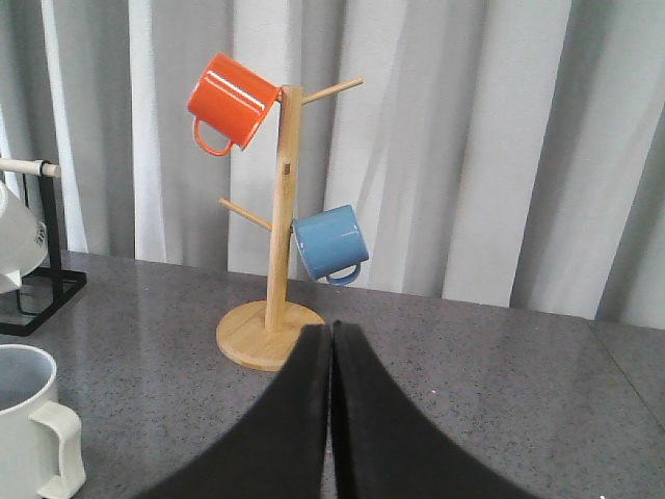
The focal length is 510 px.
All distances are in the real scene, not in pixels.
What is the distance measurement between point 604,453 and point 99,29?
743 mm

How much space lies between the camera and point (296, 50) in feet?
2.04

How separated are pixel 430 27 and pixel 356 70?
0.319 ft

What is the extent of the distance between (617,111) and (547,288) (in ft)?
0.81

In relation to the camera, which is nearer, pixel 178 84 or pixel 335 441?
pixel 335 441

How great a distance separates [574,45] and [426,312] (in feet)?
1.22

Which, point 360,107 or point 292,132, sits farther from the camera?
point 360,107

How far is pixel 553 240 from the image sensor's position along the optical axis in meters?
0.69

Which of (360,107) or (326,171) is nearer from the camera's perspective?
(360,107)

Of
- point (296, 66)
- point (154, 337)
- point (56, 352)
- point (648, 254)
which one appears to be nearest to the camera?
point (56, 352)

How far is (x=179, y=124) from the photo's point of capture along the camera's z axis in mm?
681

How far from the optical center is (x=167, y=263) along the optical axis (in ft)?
2.45

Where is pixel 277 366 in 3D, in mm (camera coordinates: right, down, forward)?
(-54, 136, 541)

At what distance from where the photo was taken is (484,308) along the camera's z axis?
71.5 cm

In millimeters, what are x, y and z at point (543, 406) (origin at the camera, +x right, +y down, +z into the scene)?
(224, 177, 539)

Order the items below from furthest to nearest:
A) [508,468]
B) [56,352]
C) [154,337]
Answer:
1. [154,337]
2. [56,352]
3. [508,468]

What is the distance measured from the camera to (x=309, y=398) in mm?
81

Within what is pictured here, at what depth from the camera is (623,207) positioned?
0.65 metres

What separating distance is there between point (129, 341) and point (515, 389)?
42.7 centimetres

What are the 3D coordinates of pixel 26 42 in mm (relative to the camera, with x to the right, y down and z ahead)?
(-394, -254, 671)

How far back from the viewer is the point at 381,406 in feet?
0.26

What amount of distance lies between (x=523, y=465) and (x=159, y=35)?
2.008ft

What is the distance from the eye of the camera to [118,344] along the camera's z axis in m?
0.56
